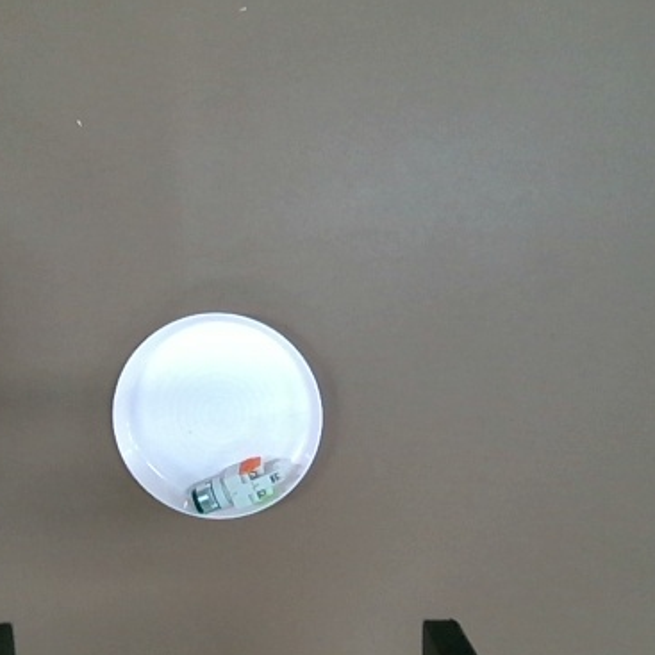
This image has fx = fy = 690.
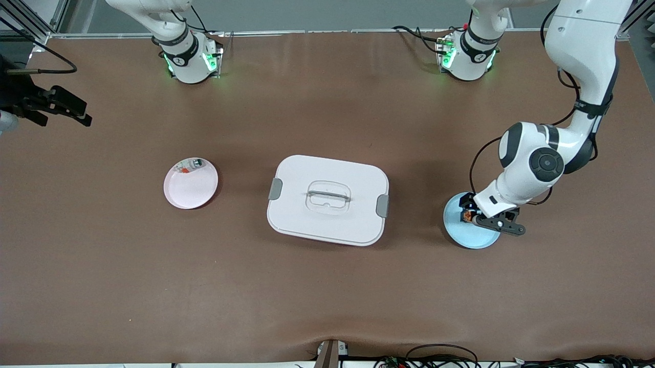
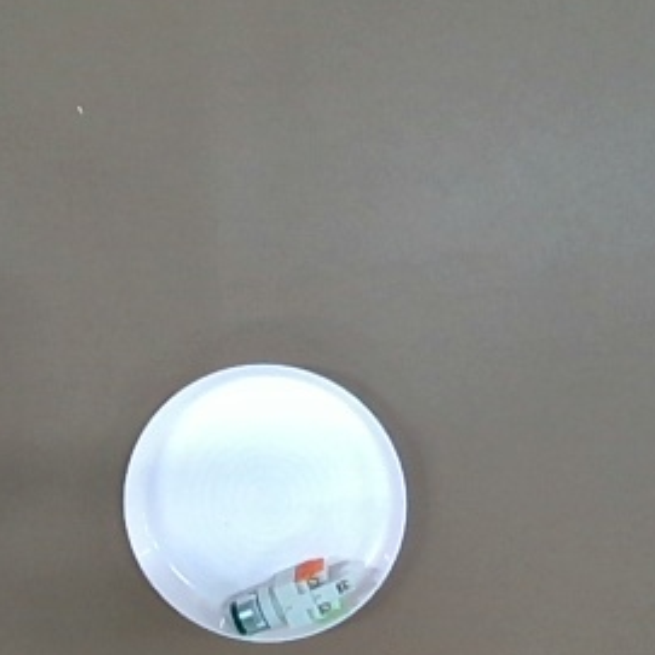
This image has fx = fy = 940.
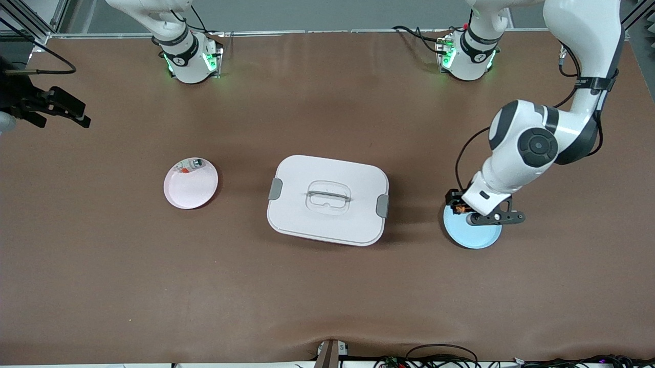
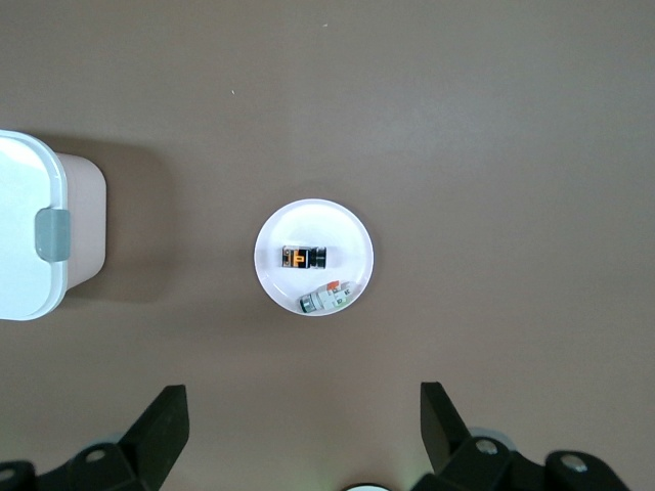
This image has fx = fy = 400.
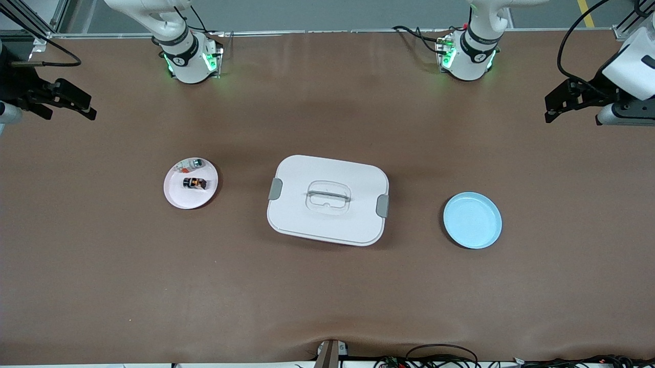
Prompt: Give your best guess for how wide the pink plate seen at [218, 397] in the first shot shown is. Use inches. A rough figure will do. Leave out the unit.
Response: 7

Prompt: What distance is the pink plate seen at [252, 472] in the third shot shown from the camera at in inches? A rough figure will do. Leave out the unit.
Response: 24

